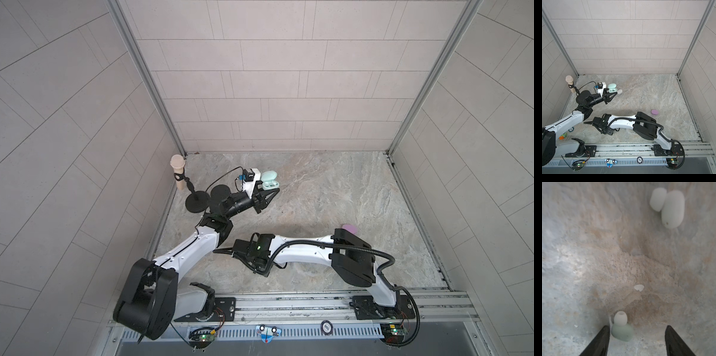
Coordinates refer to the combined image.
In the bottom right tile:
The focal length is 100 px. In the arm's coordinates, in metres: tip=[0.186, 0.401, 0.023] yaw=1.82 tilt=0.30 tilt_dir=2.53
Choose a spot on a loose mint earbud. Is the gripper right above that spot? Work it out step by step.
Loose mint earbud: pixel (622, 330)
Going straight down, the gripper lands at: (634, 323)
Gap right in the picture ≈ -0.014 m
Gap up in the picture ≈ 0.001 m
Picture right, in the arm's axes = (cos(yaw), sin(yaw)) = (cos(1.82), sin(1.82)) = (-0.247, 0.969)
Picture up, in the arm's axes = (-sin(yaw), cos(yaw)) = (-0.969, -0.247)
Move = gap right × picture right + gap up × picture up = -0.014 × (-0.247, 0.969) + 0.001 × (-0.969, -0.247) = (0.002, -0.014) m
Goal = tip + move = (0.186, 0.401) + (0.002, -0.014) = (0.188, 0.387) m
Length of the move = √(0.002² + (-0.014)²) = 0.014 m
Lined up (within 0.02 m)? 0.014 < 0.02, so yes
